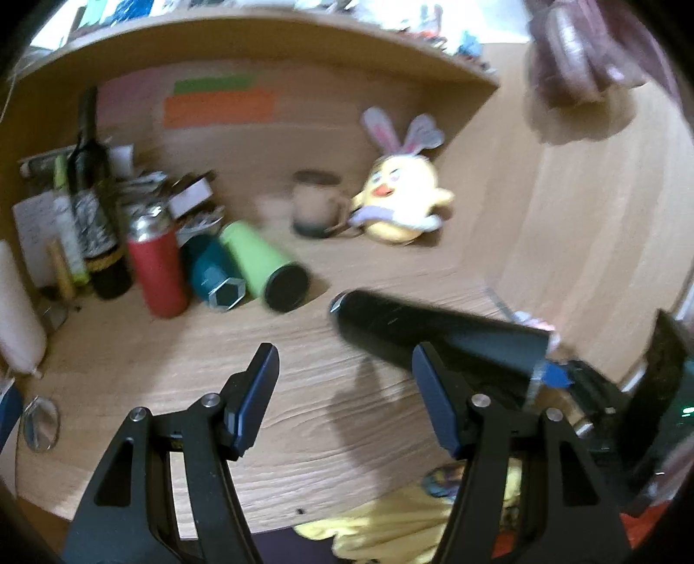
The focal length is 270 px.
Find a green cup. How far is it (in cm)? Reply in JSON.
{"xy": [276, 279], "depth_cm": 28.4}
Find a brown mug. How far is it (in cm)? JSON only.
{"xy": [321, 208], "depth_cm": 45.9}
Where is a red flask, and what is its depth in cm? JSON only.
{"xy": [152, 247], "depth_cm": 22.2}
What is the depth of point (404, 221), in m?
0.44
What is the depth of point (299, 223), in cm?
48.5
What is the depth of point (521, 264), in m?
0.36
